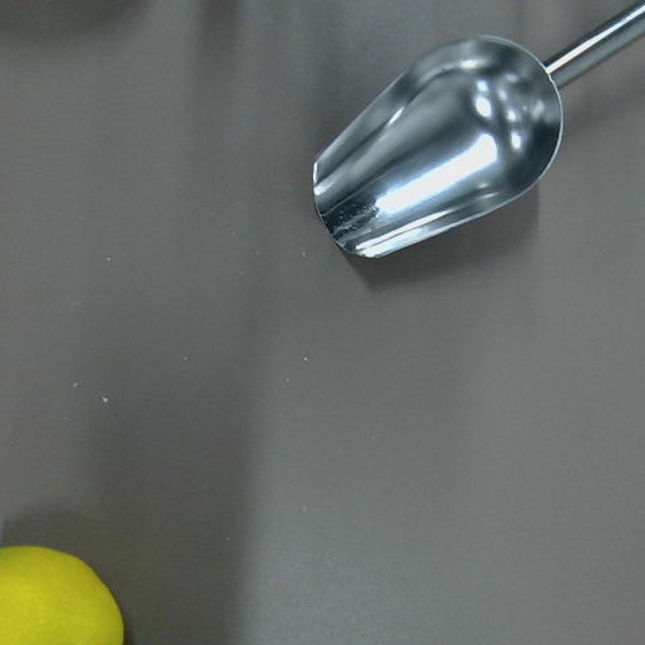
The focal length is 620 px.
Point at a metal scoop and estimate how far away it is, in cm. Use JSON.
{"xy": [441, 144], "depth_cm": 35.6}
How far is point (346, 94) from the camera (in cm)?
38.7
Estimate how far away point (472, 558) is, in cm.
36.3
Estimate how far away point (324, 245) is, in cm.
37.7
